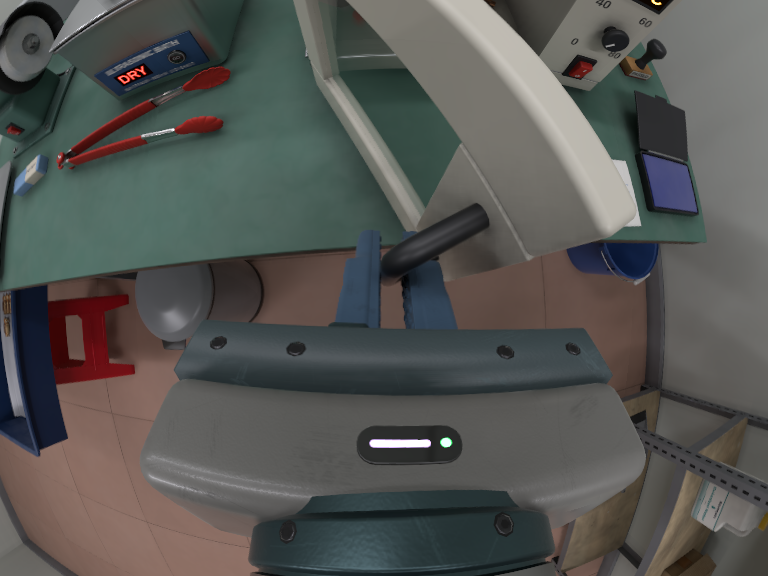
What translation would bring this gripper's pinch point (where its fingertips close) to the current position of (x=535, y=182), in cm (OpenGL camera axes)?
(3.2, 0.4, 9.7)

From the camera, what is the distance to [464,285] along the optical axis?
1.014 m

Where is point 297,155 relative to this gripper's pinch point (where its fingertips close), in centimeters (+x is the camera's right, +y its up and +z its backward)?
(-8.1, 9.8, -9.7)

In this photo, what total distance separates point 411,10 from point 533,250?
2.99 inches

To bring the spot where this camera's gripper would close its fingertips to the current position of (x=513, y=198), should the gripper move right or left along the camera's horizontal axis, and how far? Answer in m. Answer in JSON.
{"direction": "right", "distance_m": 0.032}

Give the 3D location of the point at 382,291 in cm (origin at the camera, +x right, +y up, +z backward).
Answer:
(-0.5, -1.1, -100.8)

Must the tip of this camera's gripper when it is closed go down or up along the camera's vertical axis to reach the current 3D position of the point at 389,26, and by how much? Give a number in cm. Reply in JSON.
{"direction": "up", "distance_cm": 6.3}

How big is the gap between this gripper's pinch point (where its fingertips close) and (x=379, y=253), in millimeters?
27

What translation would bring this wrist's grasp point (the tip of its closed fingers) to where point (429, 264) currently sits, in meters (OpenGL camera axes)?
(0.015, -0.011, 0.033)

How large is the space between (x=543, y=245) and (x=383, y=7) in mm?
88

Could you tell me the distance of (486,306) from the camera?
39.87 inches

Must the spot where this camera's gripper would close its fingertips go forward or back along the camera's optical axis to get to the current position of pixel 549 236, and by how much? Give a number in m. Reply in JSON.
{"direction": "back", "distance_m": 0.091}

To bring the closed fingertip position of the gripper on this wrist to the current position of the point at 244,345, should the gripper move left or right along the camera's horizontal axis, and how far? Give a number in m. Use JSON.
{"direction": "left", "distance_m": 0.037}

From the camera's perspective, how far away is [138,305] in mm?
620

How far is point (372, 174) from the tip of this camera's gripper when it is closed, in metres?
0.125

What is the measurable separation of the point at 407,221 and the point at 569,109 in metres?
0.172

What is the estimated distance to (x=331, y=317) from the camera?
1.002 meters

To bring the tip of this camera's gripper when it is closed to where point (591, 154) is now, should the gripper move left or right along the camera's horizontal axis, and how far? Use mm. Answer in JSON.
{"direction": "right", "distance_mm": 39}

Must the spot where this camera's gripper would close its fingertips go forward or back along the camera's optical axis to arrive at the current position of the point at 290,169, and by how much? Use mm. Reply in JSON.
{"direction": "forward", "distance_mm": 97}

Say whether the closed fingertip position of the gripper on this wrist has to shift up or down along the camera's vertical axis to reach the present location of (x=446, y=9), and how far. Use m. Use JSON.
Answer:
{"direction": "up", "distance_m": 0.044}
